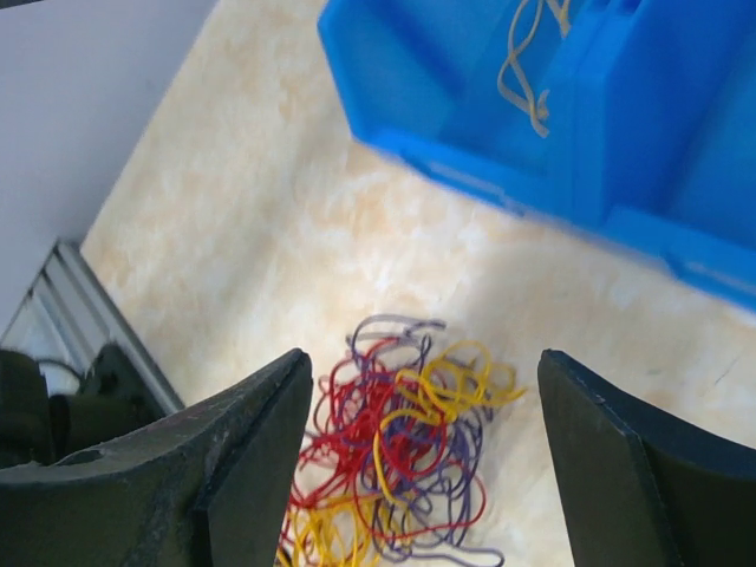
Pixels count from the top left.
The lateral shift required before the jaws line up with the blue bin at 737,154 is 14.9 cm right.
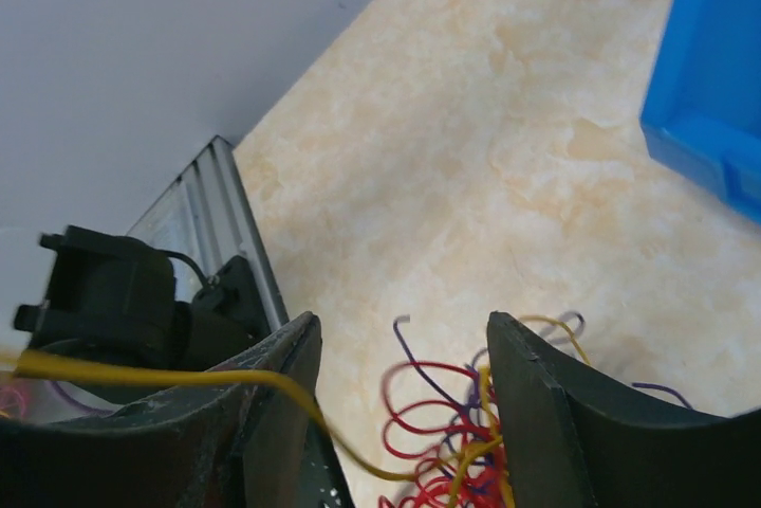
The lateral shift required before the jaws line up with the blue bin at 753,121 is 16.8 cm right.
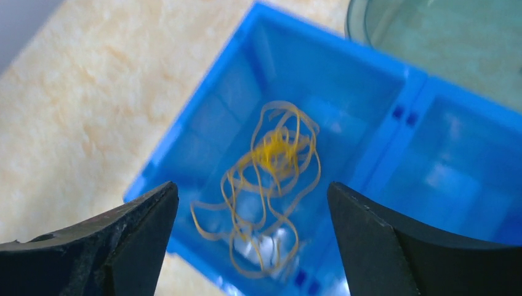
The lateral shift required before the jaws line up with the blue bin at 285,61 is 2.9 cm right.
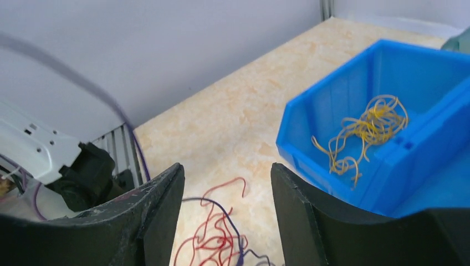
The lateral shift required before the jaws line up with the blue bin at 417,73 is 27.9 cm right.
